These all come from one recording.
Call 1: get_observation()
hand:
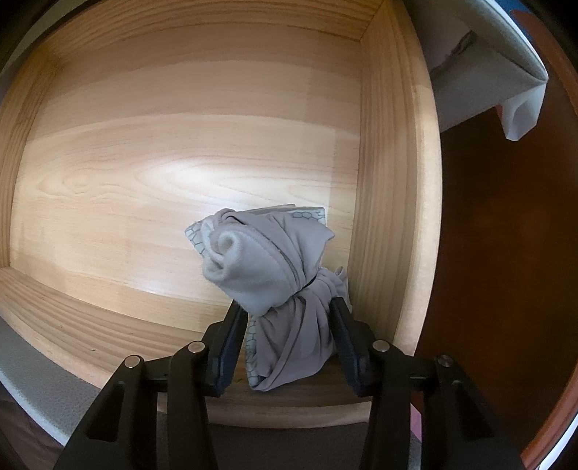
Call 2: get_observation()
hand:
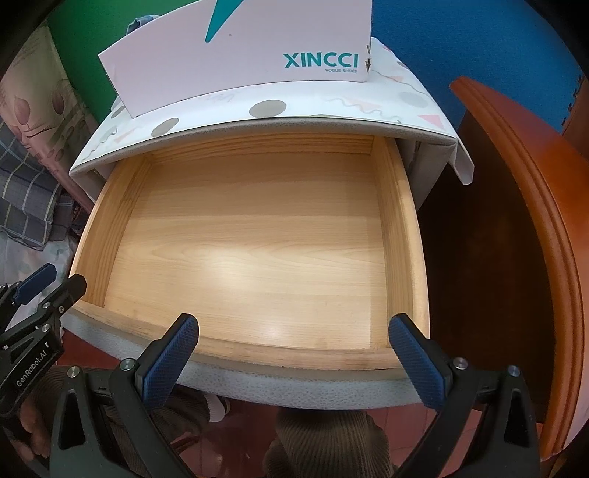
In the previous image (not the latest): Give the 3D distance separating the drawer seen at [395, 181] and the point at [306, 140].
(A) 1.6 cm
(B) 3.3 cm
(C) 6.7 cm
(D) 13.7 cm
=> (C) 6.7 cm
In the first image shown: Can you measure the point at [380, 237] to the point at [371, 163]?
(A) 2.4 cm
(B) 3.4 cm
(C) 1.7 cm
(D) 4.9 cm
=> (D) 4.9 cm
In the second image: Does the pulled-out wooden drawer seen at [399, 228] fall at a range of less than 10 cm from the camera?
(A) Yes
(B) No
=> (B) No
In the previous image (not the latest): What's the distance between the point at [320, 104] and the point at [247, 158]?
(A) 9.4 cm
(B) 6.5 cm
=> (B) 6.5 cm
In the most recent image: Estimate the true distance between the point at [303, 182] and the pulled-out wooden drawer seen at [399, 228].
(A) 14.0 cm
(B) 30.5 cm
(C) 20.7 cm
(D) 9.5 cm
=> (A) 14.0 cm
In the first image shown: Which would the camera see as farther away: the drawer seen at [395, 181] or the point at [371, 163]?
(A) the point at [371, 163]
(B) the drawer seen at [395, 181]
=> (A) the point at [371, 163]
